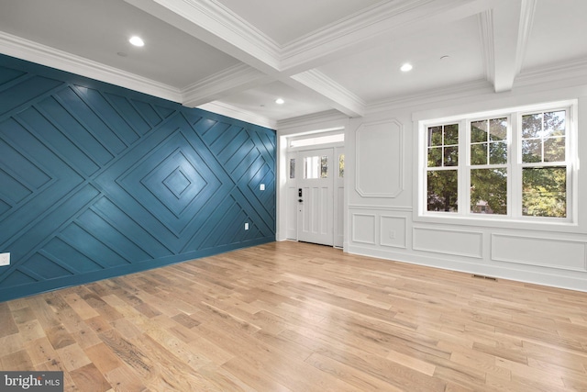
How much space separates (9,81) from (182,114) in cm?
189

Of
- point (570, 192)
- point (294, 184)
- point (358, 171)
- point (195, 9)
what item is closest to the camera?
point (195, 9)

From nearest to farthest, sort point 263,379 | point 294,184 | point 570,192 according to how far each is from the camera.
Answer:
point 263,379, point 570,192, point 294,184

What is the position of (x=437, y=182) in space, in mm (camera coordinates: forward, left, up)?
(4230, -2276, 217)

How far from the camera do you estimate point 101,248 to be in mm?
3371

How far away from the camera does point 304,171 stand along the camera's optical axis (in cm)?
590

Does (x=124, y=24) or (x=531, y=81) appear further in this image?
(x=531, y=81)

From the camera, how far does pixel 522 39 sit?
2.52m

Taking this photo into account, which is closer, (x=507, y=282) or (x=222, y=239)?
(x=507, y=282)

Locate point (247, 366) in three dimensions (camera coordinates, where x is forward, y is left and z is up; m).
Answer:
(1.71, 0.30, -1.09)

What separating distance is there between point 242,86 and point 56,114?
2113 mm

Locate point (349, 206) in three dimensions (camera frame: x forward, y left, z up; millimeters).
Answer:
(4934, -1037, -185)

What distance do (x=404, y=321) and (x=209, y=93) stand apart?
357 centimetres

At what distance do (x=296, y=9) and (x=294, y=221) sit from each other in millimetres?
4361

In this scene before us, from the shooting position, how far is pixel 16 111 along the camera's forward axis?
276cm

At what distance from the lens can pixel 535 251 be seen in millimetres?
3340

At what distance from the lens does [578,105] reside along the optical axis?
313cm

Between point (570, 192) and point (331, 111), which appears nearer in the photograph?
point (570, 192)

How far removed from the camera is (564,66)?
312 centimetres

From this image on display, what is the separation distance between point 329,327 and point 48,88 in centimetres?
384

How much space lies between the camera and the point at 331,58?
2693 millimetres

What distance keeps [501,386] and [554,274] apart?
2.56 m

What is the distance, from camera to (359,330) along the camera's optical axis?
217cm
